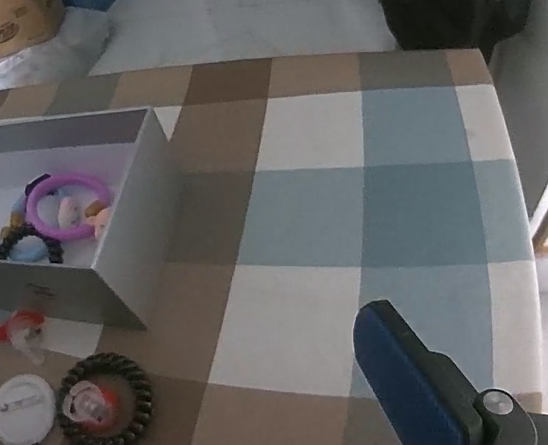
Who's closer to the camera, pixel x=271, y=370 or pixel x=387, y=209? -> pixel x=271, y=370
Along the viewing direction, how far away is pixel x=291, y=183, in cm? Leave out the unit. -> 25.7
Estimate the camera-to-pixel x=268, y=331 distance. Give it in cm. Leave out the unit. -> 21.1
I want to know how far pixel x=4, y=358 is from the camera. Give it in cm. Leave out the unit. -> 21.8
